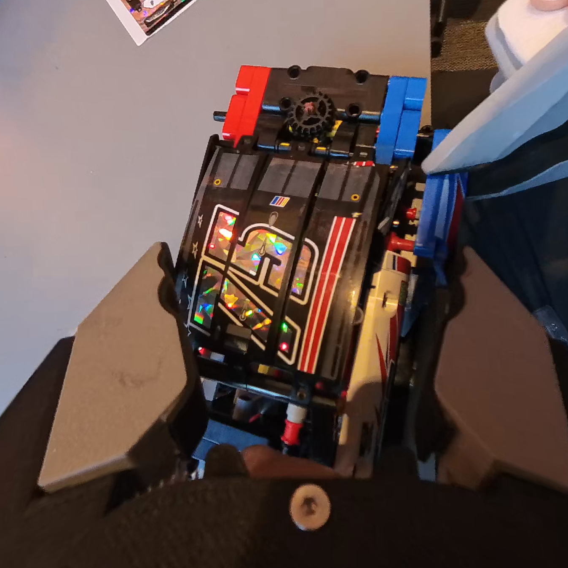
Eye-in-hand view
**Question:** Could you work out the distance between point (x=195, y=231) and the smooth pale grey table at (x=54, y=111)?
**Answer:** It comes to 21.1 cm.

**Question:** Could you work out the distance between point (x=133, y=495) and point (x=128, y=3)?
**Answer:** It comes to 32.6 cm.

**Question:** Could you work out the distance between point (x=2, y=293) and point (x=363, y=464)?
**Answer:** It comes to 25.6 cm.

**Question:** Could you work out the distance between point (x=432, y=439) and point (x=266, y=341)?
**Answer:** It comes to 6.1 cm.

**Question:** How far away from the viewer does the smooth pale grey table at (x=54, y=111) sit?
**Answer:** Around 26.1 cm.

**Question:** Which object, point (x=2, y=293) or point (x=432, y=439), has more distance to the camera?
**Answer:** Point (x=2, y=293) sits farther back.

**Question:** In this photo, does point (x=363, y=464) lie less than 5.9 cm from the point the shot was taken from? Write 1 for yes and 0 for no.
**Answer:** 0

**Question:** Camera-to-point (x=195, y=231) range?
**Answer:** The depth is 13.6 cm.

